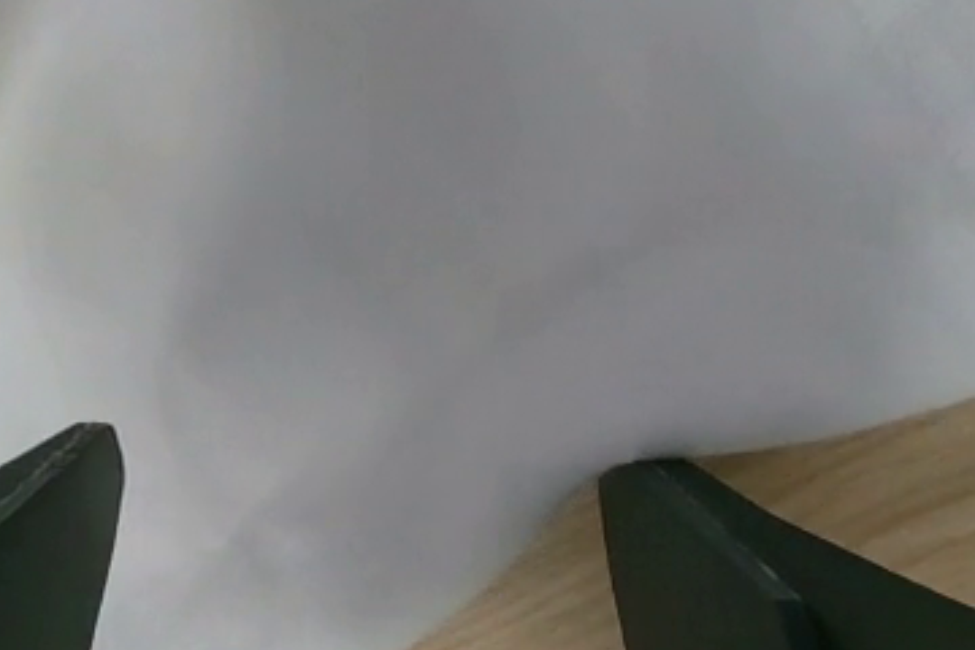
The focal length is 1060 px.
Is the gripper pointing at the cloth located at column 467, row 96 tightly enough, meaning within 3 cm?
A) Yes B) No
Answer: B) No
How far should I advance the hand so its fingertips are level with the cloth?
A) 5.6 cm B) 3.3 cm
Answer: B) 3.3 cm
